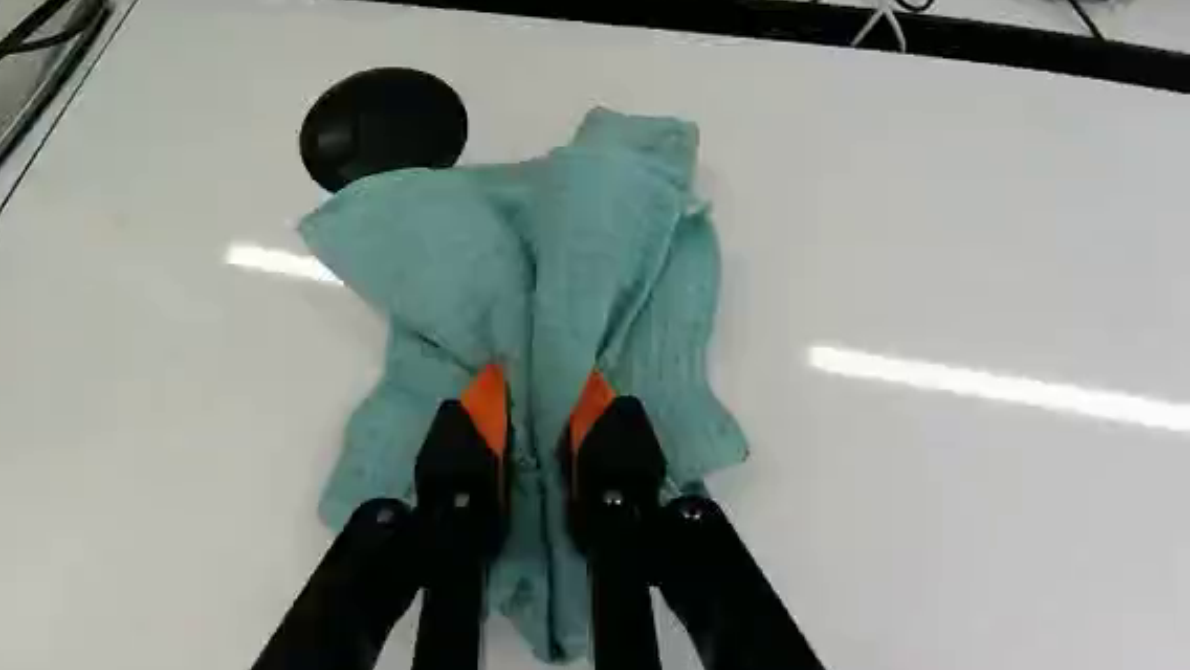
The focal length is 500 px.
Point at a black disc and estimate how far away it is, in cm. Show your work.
Location: (384, 126)
Edges: (300, 142), (464, 106)
Span in the image = √((464 − 300)² + (142 − 106)²) = 168 px
Real span ≈ 8.8 cm
Depth = focal length × real span / span in the image = 500 × 8.8 / 168 = 26.2 cm
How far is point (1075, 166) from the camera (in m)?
0.25
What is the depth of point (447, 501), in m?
0.12
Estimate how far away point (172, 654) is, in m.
0.17
